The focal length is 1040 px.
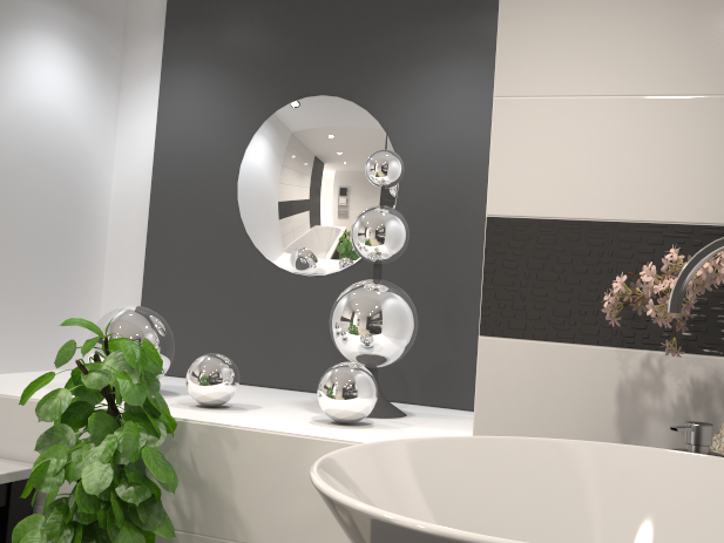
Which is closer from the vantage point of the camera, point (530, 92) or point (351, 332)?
point (530, 92)

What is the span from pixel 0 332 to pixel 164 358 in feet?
2.21

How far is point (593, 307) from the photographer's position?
2296mm

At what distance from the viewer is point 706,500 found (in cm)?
116

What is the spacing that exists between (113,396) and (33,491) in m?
0.50

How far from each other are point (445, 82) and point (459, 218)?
1.48 ft

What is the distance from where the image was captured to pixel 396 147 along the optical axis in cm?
342

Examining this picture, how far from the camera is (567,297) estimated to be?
2321mm

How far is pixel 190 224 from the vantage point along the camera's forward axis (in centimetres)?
376

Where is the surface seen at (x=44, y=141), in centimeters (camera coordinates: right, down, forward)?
(-109, -45, 362)

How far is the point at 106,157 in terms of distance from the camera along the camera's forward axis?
3911mm

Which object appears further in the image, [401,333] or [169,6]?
[169,6]

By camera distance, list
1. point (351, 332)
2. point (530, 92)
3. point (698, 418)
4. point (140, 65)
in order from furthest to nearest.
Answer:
point (140, 65) → point (351, 332) → point (530, 92) → point (698, 418)

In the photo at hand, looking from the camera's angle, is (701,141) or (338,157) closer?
(701,141)

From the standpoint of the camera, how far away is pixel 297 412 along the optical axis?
3015 mm

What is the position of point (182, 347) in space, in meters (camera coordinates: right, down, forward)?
(-0.63, 0.27, 3.75)

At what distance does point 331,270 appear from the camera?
3499 mm

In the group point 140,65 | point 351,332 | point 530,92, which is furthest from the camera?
point 140,65

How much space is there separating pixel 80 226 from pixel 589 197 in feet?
7.04

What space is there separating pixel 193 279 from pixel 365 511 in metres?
2.98

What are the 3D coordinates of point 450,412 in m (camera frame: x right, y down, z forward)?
(0.27, 0.43, 3.23)

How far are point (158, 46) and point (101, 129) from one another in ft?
1.23

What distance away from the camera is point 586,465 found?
1240 millimetres
